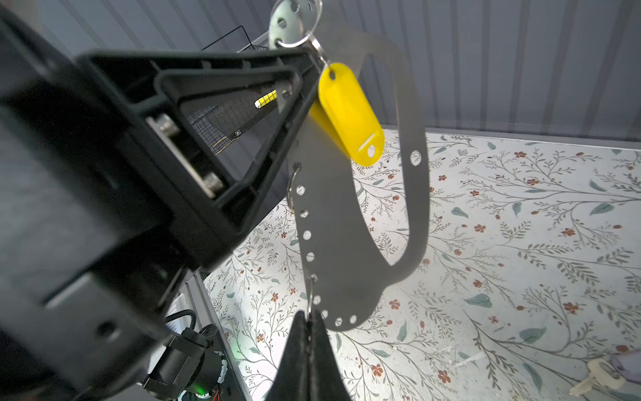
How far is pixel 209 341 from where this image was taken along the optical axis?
489mm

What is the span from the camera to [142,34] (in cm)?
48.5

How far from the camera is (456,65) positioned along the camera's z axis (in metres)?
0.52

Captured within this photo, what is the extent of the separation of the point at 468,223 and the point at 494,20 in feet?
1.19

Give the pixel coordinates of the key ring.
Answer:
[319, 49]

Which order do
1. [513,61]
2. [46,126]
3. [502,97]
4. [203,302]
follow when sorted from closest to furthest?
[46,126] → [513,61] → [502,97] → [203,302]

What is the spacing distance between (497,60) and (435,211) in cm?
31.5

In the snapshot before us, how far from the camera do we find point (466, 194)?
0.46 metres

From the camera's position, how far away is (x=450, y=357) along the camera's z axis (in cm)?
30.8

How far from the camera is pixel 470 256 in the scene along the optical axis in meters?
0.38

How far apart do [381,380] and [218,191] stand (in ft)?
1.23

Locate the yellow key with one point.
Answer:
(350,115)

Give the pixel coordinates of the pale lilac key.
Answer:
[600, 376]

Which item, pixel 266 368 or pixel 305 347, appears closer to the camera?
pixel 305 347

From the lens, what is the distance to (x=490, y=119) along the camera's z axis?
1.784ft

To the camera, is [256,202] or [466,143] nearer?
[256,202]

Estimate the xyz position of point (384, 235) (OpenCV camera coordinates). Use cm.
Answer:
(16.0, 7.6, 48.3)

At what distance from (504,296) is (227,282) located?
22.71 inches

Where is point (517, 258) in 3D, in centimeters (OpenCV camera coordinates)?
(32.2, 8.9, 34.8)

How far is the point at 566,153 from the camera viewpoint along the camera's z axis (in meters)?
0.42
